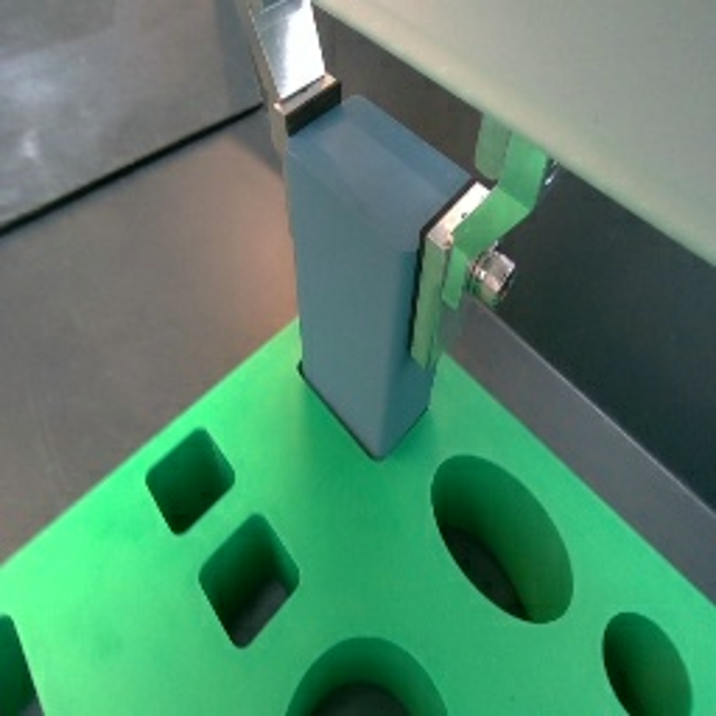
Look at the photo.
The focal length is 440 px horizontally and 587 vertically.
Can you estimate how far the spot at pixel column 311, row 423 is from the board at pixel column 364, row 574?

Roughly 5.1 cm.

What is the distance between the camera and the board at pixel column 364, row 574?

It's 15.2 cm away.

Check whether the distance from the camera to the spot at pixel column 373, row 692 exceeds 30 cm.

no

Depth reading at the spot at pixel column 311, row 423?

Close to 18.2 cm.

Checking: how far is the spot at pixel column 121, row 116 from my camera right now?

Roughly 34.4 cm from the viewpoint.

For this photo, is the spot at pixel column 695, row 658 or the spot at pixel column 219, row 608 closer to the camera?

Pretty sure it's the spot at pixel column 695, row 658.

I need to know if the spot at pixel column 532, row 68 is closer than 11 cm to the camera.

yes

